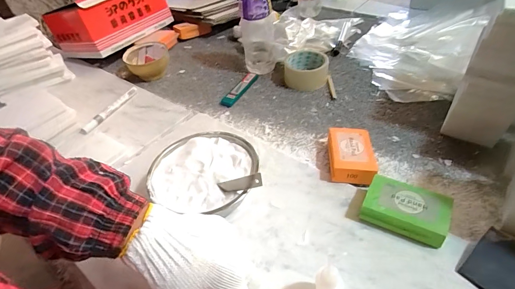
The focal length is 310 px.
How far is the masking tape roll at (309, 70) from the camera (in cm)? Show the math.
Edge pixels: (283, 69), (328, 69)
Physical span parallel to the image plane ≈ 9.4 cm
Span in the image = 328 − 283 = 45 px
Distance = focal length × physical span / span in the image = 310 × 9.4 / 45 = 64.8 cm
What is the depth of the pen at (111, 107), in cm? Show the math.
Edge pixels: (81, 133), (136, 88)
Physical span parallel to the image plane ≈ 14.4 cm
Span in the image = √((136 − 81)² + (133 − 88)²) = 71 px
Distance = focal length × physical span / span in the image = 310 × 14.4 / 71 = 62.9 cm
